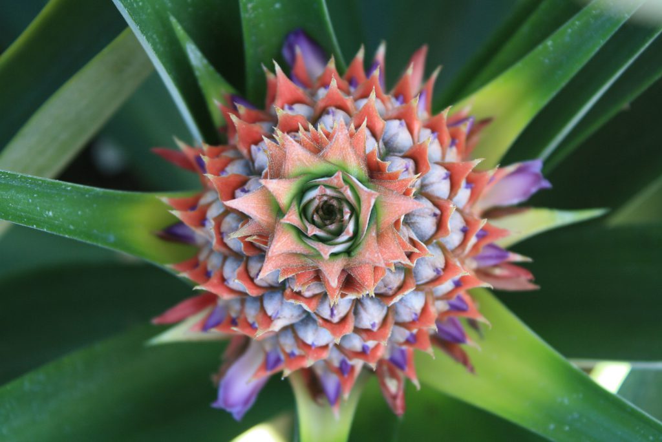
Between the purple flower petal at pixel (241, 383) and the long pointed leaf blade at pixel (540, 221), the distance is 3.4 inches.
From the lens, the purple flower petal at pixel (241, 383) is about 9.3 inches away.
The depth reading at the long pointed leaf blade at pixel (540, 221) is 9.5 inches.
